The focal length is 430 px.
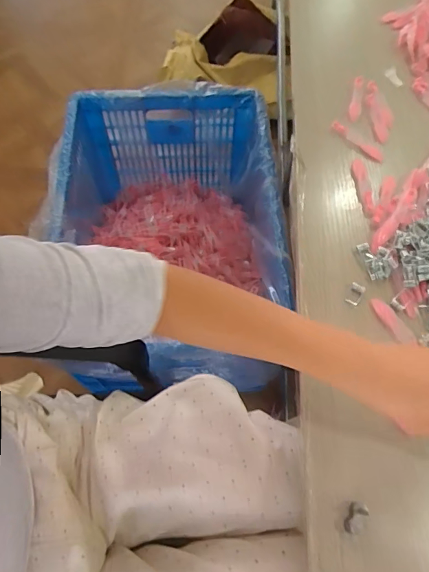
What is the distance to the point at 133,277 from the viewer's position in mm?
345

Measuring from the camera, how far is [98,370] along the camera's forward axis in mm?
811

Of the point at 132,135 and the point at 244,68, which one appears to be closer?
the point at 132,135

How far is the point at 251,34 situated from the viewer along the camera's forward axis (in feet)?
5.031

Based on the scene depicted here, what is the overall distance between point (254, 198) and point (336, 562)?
782 millimetres

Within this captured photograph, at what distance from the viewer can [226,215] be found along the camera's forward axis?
117.3 centimetres

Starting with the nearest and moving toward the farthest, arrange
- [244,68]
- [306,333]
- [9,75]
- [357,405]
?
[306,333] → [357,405] → [244,68] → [9,75]

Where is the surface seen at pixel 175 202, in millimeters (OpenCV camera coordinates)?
(-107, -231, 1179)

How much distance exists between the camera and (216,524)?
424 mm

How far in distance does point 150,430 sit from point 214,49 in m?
1.446

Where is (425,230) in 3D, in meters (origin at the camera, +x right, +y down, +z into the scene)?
(0.223, -0.059, 0.451)

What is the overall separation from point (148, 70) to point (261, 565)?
1784mm

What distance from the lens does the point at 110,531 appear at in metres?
0.481

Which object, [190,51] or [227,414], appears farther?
[190,51]

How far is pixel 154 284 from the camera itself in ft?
1.166

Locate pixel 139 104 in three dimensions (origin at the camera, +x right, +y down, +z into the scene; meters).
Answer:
(-0.192, -0.468, 1.101)

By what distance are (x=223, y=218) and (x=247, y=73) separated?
649 millimetres

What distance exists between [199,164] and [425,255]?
96.1 cm

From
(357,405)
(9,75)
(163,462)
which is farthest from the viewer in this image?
(9,75)

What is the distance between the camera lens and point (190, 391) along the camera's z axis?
0.512 meters

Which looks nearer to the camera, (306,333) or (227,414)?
(306,333)

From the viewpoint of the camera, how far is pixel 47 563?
400 millimetres

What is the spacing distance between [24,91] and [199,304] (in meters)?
1.707
